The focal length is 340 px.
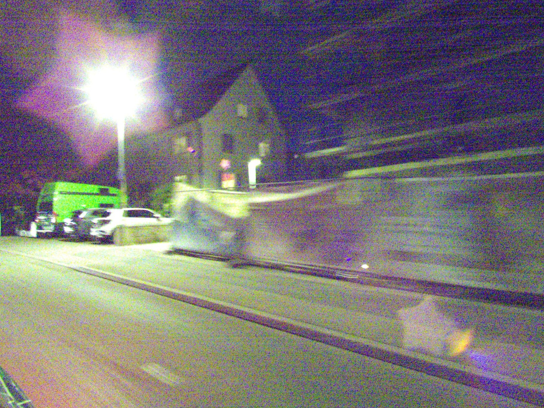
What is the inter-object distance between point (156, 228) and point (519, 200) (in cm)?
1340

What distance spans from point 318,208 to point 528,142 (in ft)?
22.1

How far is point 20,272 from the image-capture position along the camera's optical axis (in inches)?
344

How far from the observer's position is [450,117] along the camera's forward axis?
34.7 feet

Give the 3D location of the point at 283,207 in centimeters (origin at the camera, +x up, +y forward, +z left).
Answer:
(-8, 778, -27)

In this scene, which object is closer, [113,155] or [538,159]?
[538,159]

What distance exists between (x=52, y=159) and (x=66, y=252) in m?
11.5

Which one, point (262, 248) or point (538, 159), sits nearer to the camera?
point (262, 248)

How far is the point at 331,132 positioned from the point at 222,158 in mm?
12650

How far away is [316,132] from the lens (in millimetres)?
13890

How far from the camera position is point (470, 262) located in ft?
17.9

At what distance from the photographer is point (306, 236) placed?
7.37 meters

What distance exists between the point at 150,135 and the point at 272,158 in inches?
393

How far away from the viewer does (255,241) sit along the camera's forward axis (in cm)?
839

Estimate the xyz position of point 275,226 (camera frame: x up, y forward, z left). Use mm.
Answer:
(-518, 7965, -80)

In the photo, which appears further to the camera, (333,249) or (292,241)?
(292,241)

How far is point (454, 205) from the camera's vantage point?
5508 mm

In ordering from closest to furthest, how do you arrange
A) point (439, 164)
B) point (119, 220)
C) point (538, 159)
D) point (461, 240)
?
point (461, 240), point (538, 159), point (439, 164), point (119, 220)

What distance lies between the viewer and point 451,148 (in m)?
10.6

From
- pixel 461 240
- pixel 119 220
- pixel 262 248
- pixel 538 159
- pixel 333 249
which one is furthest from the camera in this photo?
pixel 119 220

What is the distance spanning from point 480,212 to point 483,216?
0.24 ft

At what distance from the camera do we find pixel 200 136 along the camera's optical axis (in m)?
23.4

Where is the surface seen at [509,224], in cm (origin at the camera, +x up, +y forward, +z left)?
(-28, 504, -346)
